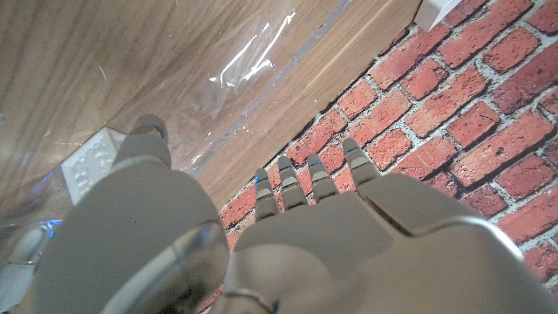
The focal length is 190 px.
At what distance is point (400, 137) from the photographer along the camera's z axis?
479mm

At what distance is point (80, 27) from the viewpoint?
120 mm

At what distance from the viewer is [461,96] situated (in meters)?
0.443

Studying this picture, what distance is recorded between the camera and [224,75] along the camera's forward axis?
0.732ft

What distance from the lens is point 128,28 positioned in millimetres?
135

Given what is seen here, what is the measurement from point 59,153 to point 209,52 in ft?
0.510

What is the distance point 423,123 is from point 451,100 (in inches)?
2.81

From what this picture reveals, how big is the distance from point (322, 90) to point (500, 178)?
0.419m

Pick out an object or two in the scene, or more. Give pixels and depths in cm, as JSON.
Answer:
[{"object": "cellophane", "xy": [244, 60], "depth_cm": 22.5}, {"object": "box", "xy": [91, 166], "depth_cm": 17.2}]

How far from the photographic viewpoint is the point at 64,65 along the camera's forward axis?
0.421 ft

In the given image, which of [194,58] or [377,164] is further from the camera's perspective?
[377,164]

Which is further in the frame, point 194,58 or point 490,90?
point 490,90

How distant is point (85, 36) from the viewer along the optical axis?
12.4cm

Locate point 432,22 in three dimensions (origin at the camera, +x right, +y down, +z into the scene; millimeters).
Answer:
(344, -279, 423)

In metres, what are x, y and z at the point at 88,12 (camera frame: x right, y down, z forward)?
(-0.112, -0.083, 0.117)

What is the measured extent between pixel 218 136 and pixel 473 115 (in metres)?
0.554

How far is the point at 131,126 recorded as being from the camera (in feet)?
0.638

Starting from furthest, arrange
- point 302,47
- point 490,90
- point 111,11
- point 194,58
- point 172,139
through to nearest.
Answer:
1. point 490,90
2. point 302,47
3. point 172,139
4. point 194,58
5. point 111,11
